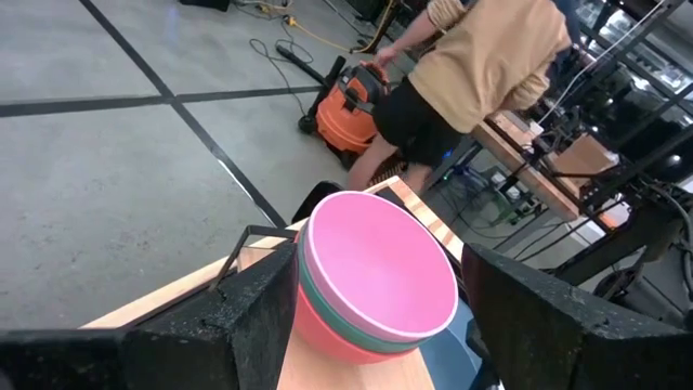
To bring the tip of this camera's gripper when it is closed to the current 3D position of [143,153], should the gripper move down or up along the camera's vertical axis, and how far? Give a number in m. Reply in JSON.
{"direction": "up", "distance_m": 0.215}

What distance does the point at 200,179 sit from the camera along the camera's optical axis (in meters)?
1.60

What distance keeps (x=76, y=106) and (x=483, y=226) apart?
231.7 centimetres

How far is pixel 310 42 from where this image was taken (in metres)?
3.42

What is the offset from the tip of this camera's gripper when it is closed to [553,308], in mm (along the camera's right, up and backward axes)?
(28, -1, 45)

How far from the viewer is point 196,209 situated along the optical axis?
1.47 metres

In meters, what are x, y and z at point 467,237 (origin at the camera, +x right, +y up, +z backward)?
(0.714, -0.241, -2.135)

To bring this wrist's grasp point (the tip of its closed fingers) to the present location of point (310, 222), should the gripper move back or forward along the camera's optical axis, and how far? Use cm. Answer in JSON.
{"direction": "forward", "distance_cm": 16.4}

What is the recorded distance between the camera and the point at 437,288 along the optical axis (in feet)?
1.03

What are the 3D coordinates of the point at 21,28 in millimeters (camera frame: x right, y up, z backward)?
(-1528, 787, -1618)

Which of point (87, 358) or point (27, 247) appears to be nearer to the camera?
point (87, 358)

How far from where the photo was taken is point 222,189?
1.62 metres

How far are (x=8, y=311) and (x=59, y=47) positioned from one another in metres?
1.34

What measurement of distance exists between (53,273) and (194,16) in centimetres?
218.8

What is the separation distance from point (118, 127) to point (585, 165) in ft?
7.64

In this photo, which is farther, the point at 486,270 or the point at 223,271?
the point at 223,271

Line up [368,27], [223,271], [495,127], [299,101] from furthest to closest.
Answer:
[368,27] > [299,101] > [495,127] > [223,271]

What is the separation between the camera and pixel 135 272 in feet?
3.88

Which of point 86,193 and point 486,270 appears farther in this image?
point 86,193

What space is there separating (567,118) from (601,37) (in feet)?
6.64

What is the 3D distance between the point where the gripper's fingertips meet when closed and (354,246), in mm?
218

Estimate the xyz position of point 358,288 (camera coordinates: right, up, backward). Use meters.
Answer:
(0.008, -0.080, -0.310)

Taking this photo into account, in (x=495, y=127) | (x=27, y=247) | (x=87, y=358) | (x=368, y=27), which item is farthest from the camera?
(x=368, y=27)

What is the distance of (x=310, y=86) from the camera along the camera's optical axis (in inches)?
110.50

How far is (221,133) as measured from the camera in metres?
1.88

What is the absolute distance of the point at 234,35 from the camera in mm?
2702

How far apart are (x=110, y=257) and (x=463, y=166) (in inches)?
92.49
